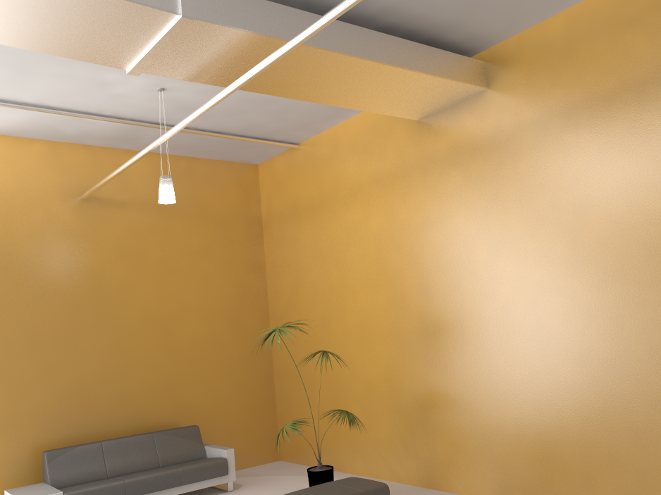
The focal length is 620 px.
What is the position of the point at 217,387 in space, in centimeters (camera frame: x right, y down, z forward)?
(-159, 197, 873)

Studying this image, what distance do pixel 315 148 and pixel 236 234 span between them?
1.82 metres

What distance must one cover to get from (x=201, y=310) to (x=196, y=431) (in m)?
1.66

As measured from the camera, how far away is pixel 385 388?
743cm

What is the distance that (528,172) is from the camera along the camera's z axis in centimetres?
595

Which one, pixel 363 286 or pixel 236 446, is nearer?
pixel 363 286

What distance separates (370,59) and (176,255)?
4.50 meters

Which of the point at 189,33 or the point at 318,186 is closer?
the point at 189,33

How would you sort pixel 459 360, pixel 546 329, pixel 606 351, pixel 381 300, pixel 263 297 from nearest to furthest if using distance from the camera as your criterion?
pixel 606 351
pixel 546 329
pixel 459 360
pixel 381 300
pixel 263 297

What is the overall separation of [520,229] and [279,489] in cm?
415

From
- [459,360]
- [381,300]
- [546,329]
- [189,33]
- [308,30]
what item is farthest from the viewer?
[381,300]

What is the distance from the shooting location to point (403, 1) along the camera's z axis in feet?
17.4

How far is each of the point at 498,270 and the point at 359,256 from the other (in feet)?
6.92

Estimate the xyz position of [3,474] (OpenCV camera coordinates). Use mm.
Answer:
(-3668, 2543, 6948)

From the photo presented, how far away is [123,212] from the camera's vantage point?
831 cm

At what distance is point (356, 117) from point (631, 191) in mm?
3700

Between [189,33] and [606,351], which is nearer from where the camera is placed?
[189,33]

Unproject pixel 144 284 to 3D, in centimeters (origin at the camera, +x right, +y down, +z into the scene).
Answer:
(-248, 50, 833)

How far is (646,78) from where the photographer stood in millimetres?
5112

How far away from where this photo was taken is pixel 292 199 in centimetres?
903

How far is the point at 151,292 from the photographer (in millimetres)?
8369

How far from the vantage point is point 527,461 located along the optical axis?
591 cm

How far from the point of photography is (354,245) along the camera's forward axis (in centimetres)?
794
